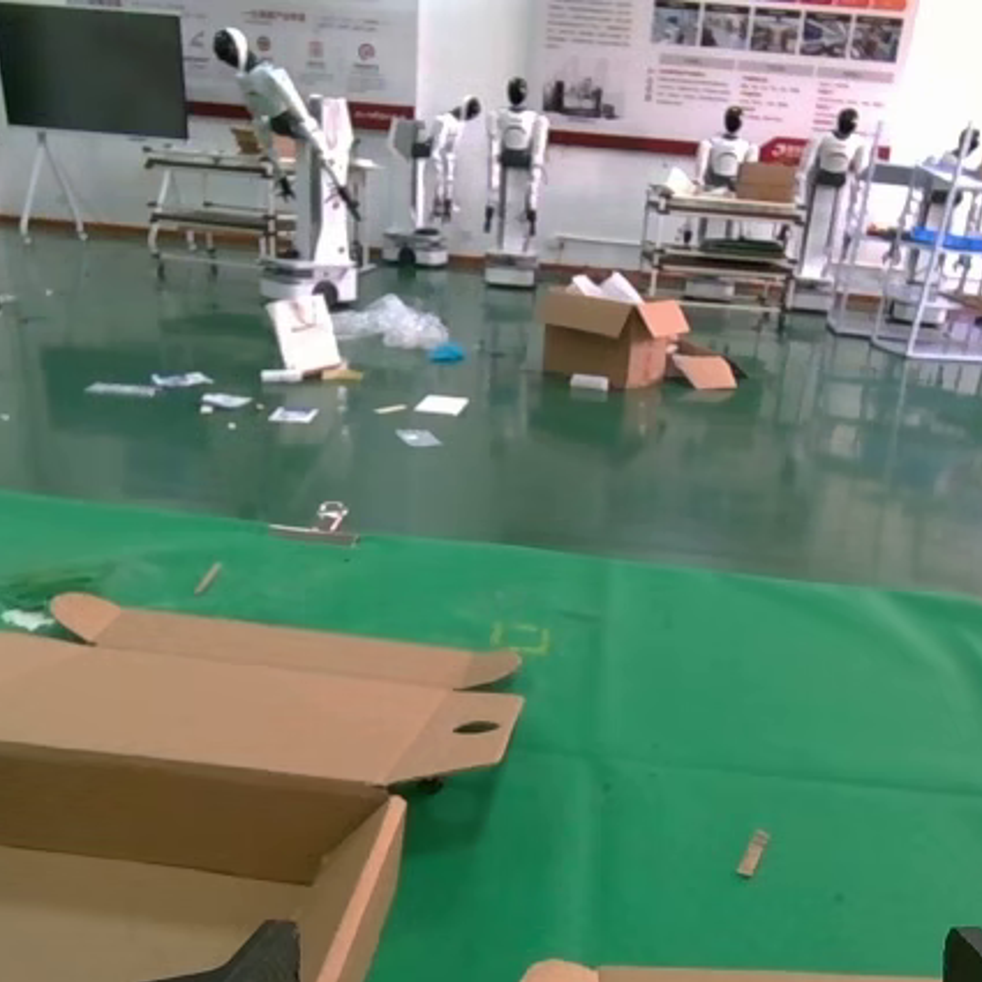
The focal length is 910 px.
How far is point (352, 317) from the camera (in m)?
4.77
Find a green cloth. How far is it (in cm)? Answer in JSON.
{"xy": [946, 761], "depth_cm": 52.6}
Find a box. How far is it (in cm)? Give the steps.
Location: (601, 336)
Edge pixels: (546, 333), (667, 346)
Apparent span = sqrt((667 - 546)^2 + (346 - 333)^2) = 122 px
Actual span ≈ 56.7 cm
Distance = focal length * actual span / apparent span = 910 * 56.7 / 122 = 422.9 cm
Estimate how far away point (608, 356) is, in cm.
410.9
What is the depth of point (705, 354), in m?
4.50
